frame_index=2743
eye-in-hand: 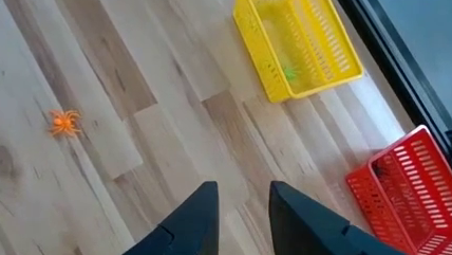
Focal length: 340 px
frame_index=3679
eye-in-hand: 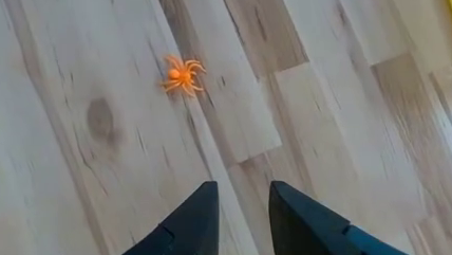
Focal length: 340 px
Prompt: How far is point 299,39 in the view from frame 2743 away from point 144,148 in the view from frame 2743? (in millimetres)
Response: 252mm

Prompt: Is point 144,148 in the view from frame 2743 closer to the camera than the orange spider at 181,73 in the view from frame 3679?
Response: No

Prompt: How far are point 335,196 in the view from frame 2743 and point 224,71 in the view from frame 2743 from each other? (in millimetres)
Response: 199mm

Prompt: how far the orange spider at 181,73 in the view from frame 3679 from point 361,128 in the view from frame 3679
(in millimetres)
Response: 136mm

